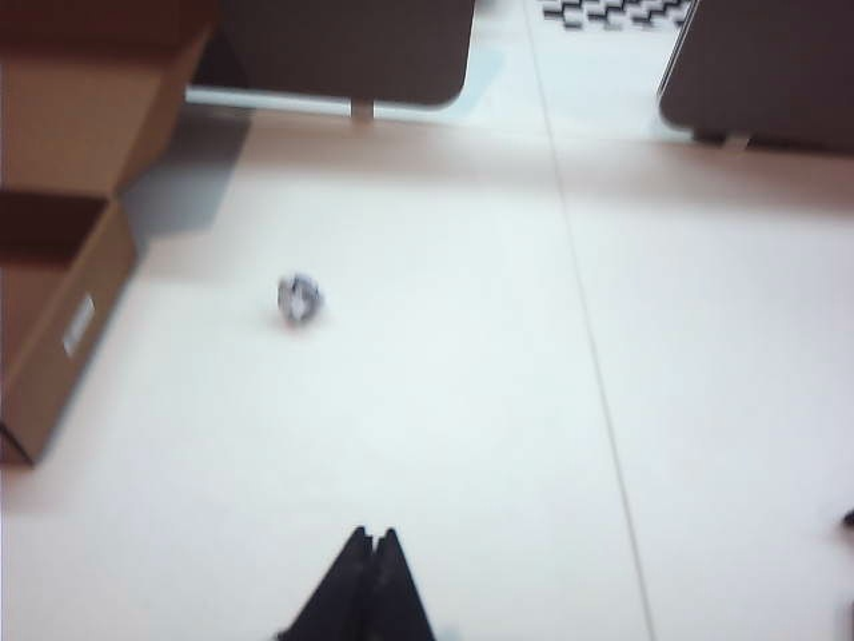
| sensor-to-box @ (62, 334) distance | 37.1 cm |
| the paper ball offset from fingertips along pointing direction | 31.5 cm |
| the box side-to-side offset from the jaws | left by 22.3 cm |
| the paper ball offset from gripper (L/R) | left by 9.6 cm |
